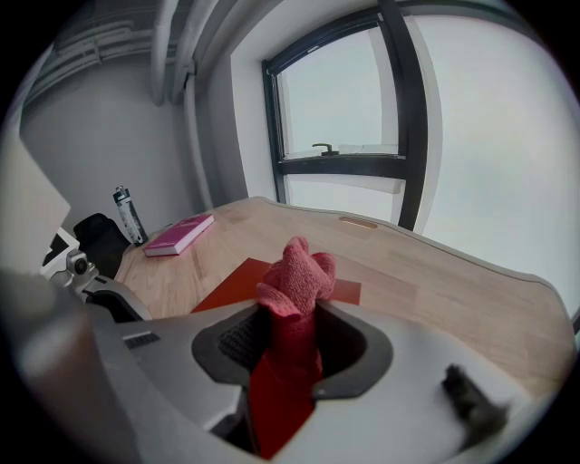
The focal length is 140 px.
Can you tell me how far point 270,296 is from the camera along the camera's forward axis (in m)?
0.08

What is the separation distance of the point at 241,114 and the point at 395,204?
1084mm

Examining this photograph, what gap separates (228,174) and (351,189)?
1015mm

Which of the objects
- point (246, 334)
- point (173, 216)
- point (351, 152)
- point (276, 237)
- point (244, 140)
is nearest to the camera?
point (246, 334)

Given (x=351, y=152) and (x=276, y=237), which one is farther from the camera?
(x=351, y=152)

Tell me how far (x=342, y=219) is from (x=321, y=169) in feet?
1.70

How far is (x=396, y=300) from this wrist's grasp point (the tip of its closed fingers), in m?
0.16

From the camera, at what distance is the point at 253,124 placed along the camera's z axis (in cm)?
80.0

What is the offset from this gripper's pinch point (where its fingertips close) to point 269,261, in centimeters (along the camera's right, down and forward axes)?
(-3.9, 0.5, 15.3)

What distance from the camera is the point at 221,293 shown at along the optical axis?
15.3cm

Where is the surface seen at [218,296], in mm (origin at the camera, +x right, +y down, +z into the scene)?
(-93, 81, 149)

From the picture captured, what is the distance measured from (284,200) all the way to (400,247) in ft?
3.22

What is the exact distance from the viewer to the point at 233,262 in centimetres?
26.6

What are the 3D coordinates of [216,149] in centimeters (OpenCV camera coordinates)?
(-77.5, -83.2, 114.5)

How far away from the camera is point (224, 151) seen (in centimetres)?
101.5

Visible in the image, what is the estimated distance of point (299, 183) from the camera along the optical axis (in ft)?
3.29

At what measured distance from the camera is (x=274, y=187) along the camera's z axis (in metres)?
1.07

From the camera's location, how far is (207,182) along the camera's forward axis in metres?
1.26

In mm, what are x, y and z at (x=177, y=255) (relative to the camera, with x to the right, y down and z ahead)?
(-318, 64, 306)

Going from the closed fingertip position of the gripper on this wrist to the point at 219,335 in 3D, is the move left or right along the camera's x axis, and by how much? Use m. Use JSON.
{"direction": "left", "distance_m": 0.024}

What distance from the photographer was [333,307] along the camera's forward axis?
77 mm

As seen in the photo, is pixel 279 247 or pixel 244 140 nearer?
pixel 279 247

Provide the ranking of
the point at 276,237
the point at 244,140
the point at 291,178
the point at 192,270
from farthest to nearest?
the point at 291,178
the point at 244,140
the point at 276,237
the point at 192,270

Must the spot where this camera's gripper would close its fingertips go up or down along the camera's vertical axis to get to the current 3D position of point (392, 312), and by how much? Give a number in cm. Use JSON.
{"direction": "down", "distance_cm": 5.0}

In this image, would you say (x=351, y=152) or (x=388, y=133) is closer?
(x=388, y=133)

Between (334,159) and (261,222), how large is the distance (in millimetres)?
562

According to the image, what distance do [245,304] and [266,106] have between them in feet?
4.01
